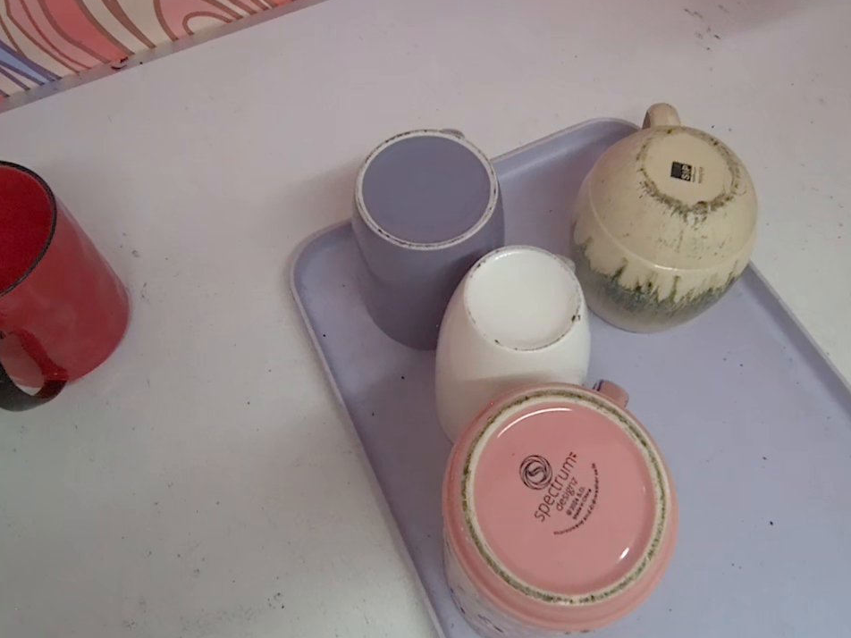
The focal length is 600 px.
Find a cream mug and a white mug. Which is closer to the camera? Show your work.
Cream mug: pixel (664, 215), depth ≈ 30.2 cm
White mug: pixel (512, 318), depth ≈ 26.0 cm
Depths: 26.0 < 30.2
Closer: white mug
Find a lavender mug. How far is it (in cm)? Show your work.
Pixel: (423, 195)
Edge pixels: (357, 247), (505, 230)
Size in pixels = √((505 - 357)² + (247 - 230)²) = 149 px
Real size ≈ 7.7 cm
Distance from the camera = focal length × real size / size in pixels = 600 × 7.7 / 149 = 31.0 cm
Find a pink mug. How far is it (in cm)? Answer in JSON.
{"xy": [564, 503], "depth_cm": 21.7}
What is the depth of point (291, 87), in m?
0.459
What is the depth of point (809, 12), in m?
0.503
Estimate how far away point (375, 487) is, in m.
0.334
